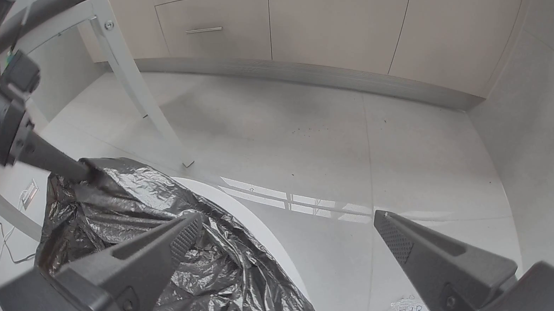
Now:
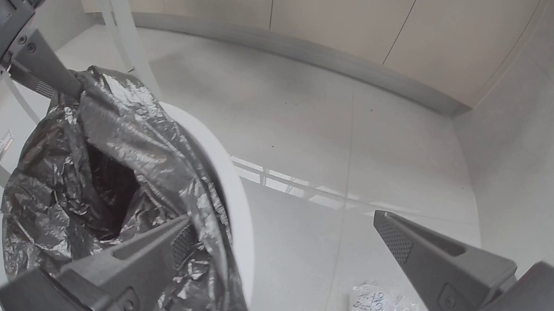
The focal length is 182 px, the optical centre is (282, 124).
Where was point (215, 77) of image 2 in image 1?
[227, 113]
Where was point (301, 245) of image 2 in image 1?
[333, 268]
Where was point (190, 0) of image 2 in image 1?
[193, 42]
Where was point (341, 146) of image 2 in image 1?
[360, 163]
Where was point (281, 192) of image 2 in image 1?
[308, 214]
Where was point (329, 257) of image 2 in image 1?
[363, 276]
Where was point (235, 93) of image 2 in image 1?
[249, 126]
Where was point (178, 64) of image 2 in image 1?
[190, 104]
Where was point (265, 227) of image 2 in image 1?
[296, 255]
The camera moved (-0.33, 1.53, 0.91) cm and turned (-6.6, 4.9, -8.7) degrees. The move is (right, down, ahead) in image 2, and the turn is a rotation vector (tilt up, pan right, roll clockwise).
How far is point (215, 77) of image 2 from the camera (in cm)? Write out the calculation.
In image 1: (227, 113)
Lens distortion: small
Without the rotation = (227, 113) rotated by (6.6, -4.9, 8.7) degrees = (213, 81)
Parallax in y = 81 - 77 = 4 px, too small to triangulate
Depth by eye ≈ 54.3 cm
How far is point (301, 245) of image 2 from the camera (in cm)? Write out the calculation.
In image 1: (333, 268)
Lens distortion: too large to triangulate
Depth by eye ≈ 29.4 cm
